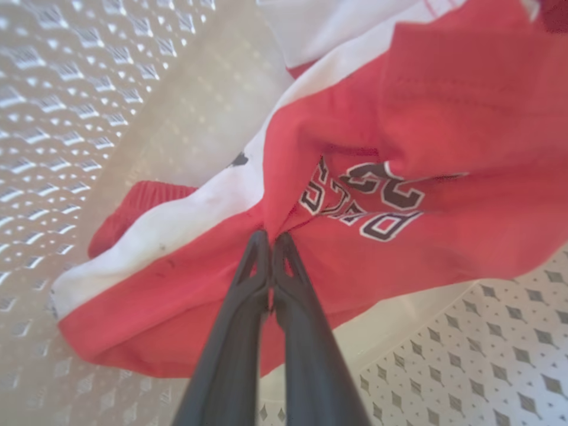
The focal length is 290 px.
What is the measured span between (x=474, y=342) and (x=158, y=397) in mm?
178

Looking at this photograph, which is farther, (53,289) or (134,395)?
(134,395)

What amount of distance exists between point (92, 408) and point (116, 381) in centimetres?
1.6

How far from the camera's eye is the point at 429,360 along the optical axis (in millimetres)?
165

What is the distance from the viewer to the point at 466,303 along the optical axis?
0.547 feet

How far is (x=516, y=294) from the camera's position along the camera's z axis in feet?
0.49

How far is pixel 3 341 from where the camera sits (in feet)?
0.39

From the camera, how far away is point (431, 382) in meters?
0.16

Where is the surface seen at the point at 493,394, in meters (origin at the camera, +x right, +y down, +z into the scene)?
(0.098, 0.085, 0.135)

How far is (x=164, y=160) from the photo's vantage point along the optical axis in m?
0.14

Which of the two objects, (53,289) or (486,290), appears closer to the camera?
(53,289)

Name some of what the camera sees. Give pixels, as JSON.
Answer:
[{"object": "clothing", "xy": [495, 118]}]

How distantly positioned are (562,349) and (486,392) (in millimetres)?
39

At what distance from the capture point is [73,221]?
136mm

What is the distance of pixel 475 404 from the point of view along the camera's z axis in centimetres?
13.8

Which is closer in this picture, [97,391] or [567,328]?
[567,328]

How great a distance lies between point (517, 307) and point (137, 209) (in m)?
0.19

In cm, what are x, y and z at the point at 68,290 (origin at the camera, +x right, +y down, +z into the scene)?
(-9.7, 3.5, 12.9)
